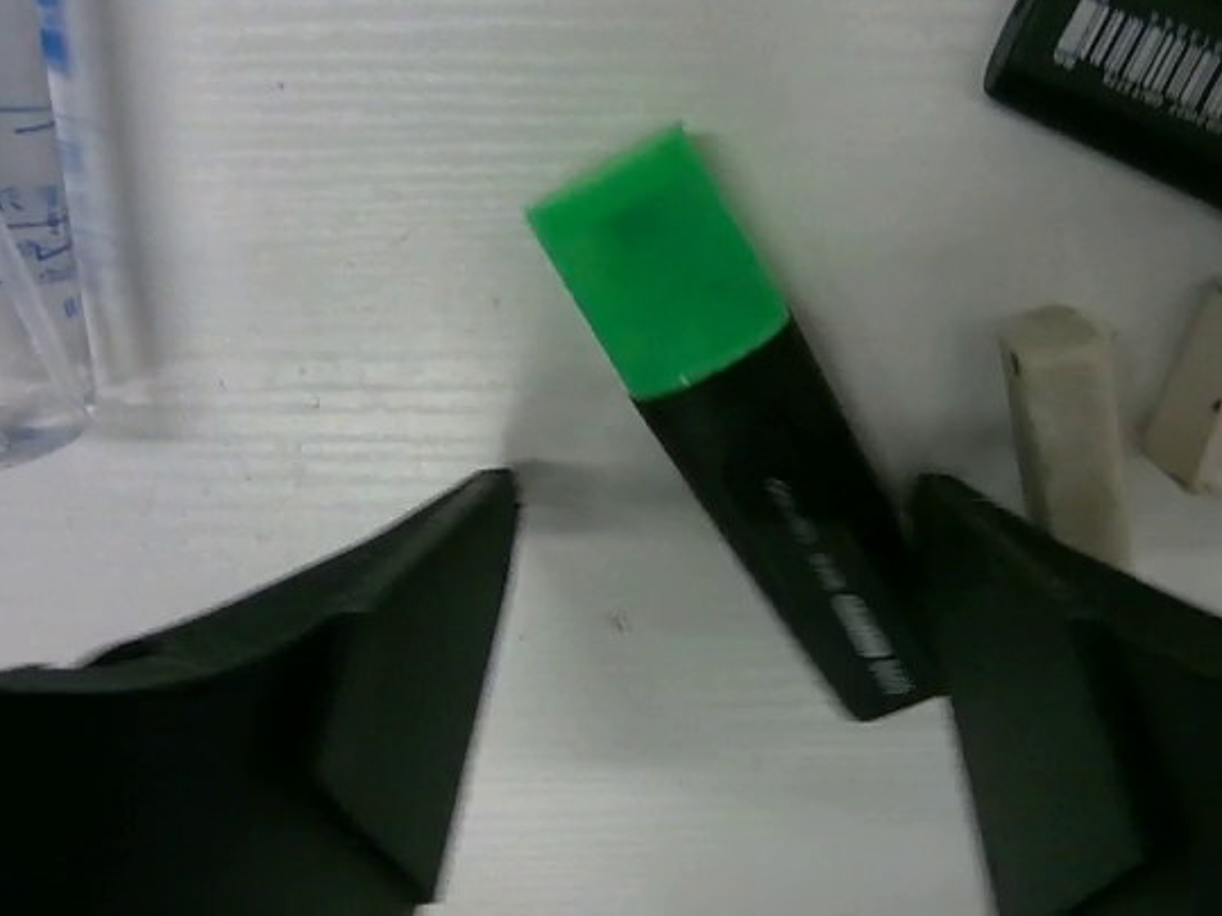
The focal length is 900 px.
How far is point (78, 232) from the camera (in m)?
0.138
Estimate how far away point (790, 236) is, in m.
0.134
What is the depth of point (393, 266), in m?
0.139
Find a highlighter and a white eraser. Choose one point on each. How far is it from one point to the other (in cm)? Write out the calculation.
Highlighter: at (651, 252), depth ≈ 12.4 cm
White eraser: at (1053, 348), depth ≈ 12.3 cm
Offset in the image plane ≈ 5.7 cm
Depth offset = 12.4 - 12.3 = 0.1 cm
Total distance = √(offset in the image plane² + depth offset²) = √(5.7² + 0.1²) = 5.7 cm
